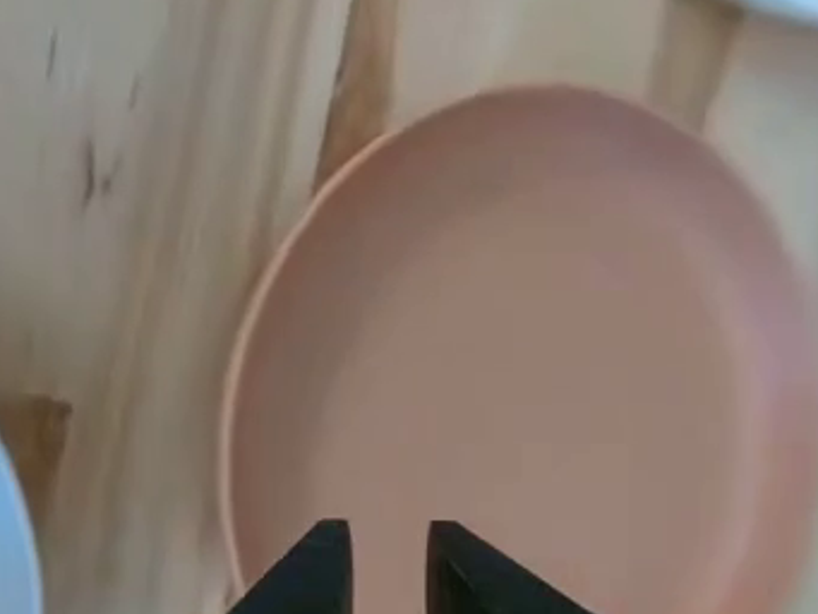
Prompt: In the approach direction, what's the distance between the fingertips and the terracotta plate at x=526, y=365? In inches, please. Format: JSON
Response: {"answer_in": 4.5}

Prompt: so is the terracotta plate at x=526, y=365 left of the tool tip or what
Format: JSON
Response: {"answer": false}

